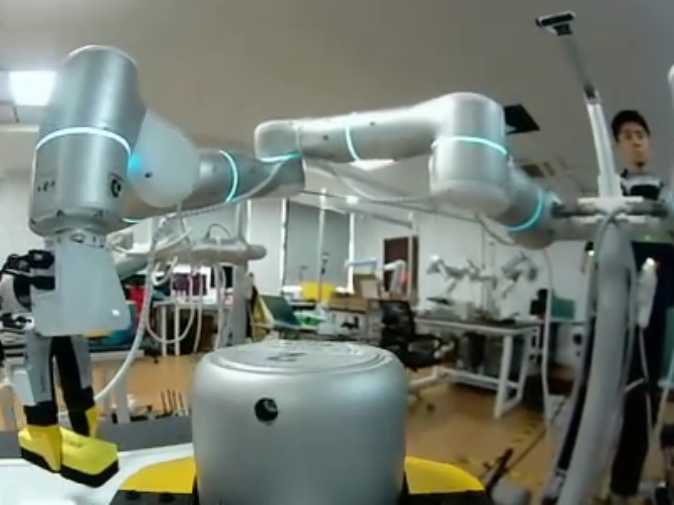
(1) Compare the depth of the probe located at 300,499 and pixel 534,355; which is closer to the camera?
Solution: probe located at 300,499
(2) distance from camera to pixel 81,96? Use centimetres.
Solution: 23.5
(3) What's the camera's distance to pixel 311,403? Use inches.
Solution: 2.4
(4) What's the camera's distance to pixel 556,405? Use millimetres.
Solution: 2256
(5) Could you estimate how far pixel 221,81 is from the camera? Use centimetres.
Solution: 258.5
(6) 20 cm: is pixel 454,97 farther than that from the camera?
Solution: yep
